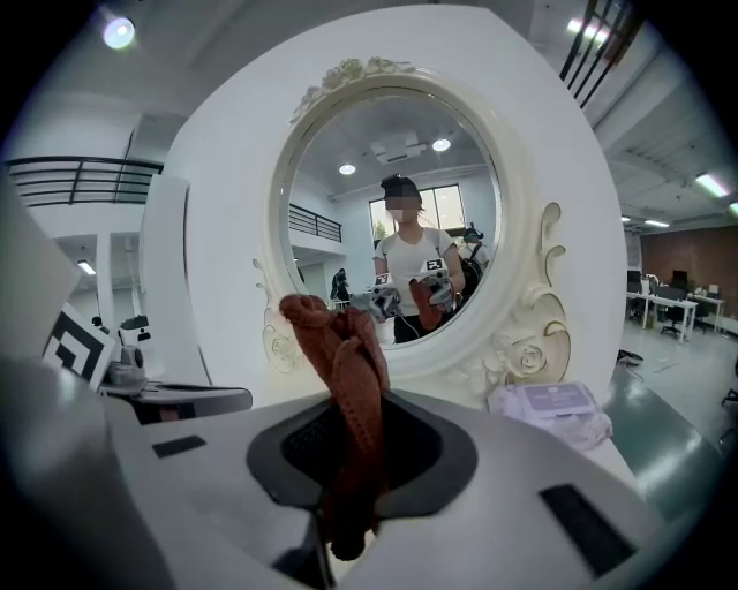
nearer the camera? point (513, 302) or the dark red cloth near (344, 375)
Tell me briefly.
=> Going with the dark red cloth near (344, 375).
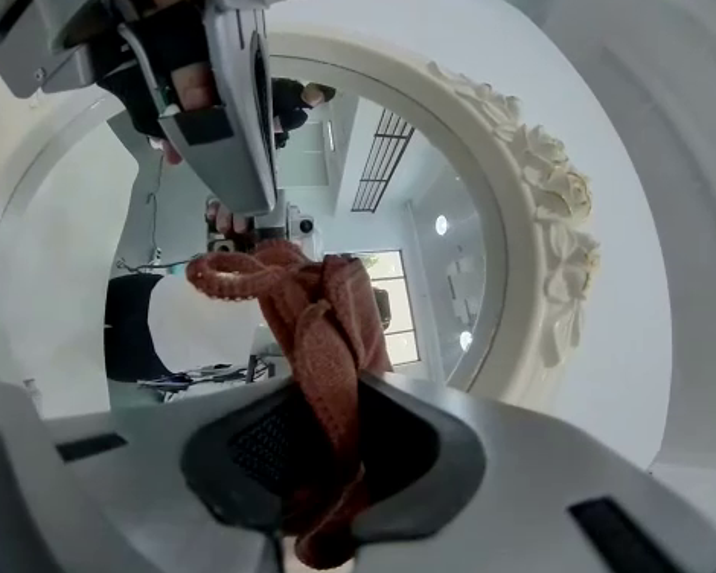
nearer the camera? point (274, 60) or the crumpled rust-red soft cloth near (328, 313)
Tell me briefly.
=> Going with the crumpled rust-red soft cloth near (328, 313).
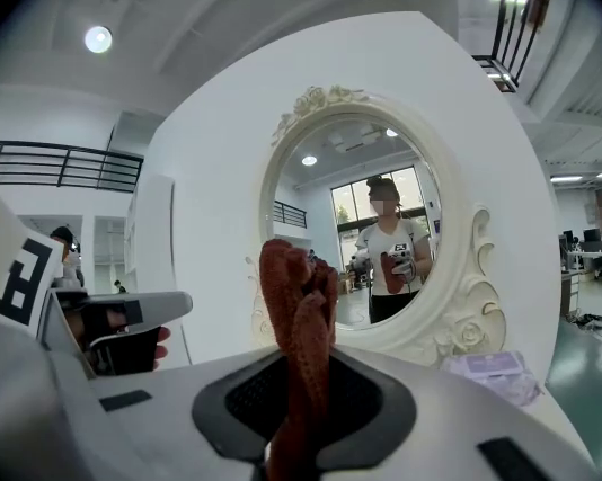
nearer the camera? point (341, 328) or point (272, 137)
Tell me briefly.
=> Going with point (341, 328).
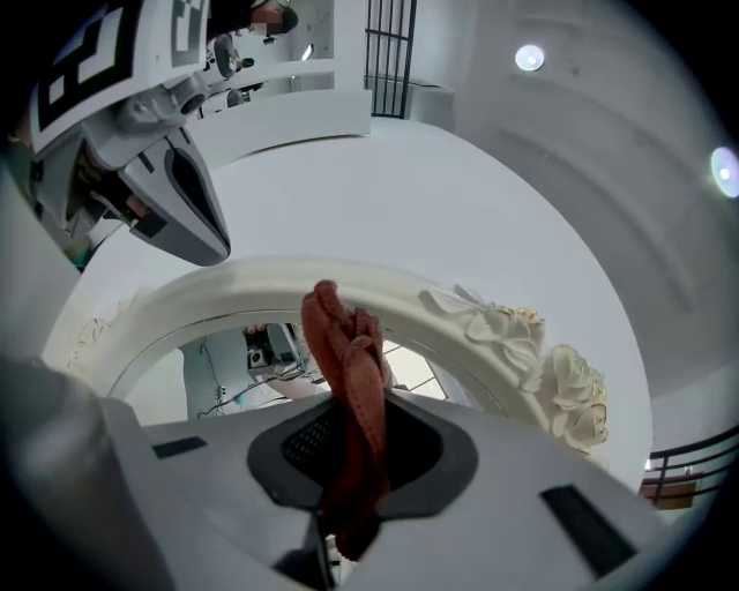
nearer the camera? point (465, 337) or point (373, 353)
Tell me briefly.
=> Going with point (373, 353).
